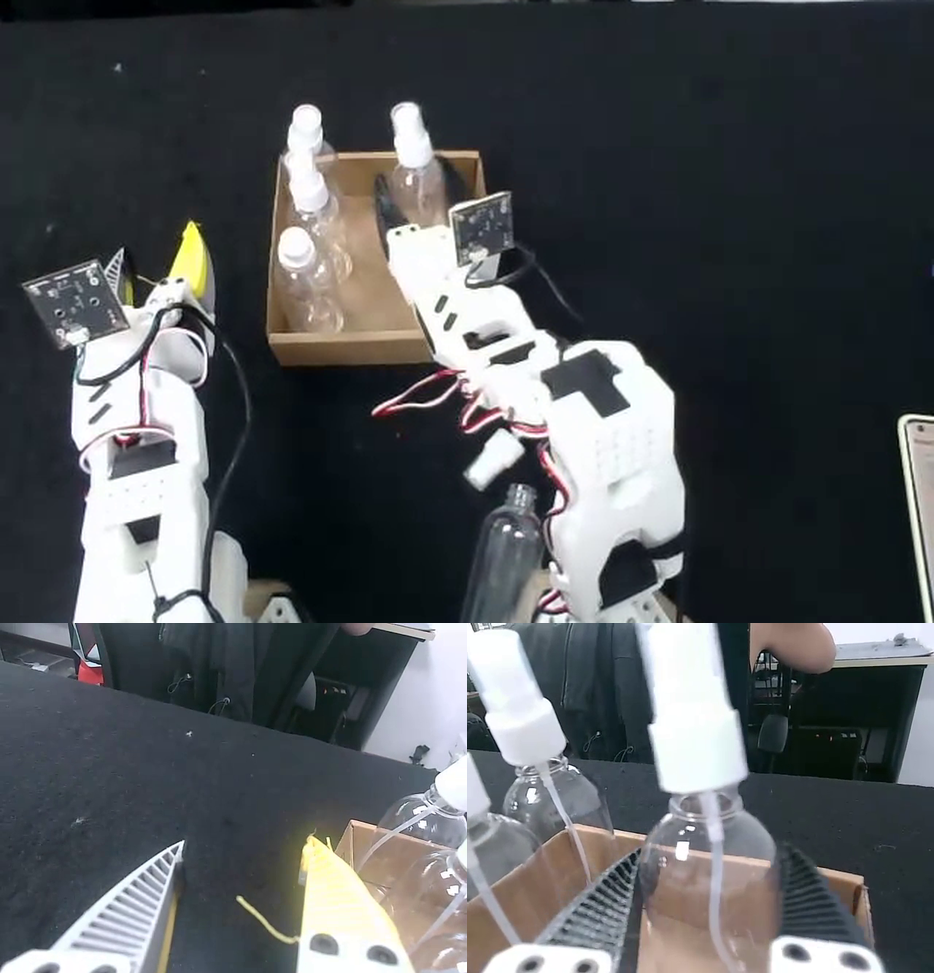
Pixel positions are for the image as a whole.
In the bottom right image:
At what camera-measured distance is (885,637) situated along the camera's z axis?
132.2cm

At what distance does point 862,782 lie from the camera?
275 mm

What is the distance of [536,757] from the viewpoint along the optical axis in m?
0.120

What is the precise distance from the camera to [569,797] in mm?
136

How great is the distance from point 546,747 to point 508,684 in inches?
0.95

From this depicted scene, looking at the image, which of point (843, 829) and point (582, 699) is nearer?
point (843, 829)

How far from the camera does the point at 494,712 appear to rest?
0.361 feet

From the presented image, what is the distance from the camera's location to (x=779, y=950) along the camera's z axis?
7.6cm

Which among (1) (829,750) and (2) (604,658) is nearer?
(2) (604,658)

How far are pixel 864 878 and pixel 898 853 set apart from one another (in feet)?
0.110

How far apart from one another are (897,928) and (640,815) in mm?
181

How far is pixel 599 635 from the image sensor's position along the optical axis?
469 mm

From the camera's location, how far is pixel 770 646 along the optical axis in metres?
0.703

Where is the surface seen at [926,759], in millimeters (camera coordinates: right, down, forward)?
(939, -143, 1356)

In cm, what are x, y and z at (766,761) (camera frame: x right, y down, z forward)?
(17.8, -8.4, 84.2)

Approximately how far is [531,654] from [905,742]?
1.420 meters

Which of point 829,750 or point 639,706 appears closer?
point 639,706
